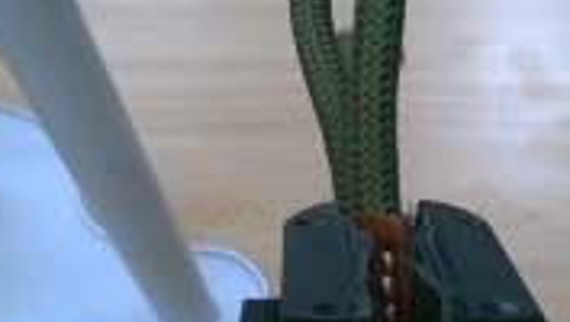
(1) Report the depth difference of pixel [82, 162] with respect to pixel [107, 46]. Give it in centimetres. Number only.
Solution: -21.4
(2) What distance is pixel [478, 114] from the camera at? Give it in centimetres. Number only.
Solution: 31.3
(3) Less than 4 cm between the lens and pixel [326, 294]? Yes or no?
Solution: no
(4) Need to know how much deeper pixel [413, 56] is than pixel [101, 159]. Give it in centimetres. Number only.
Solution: 17.0
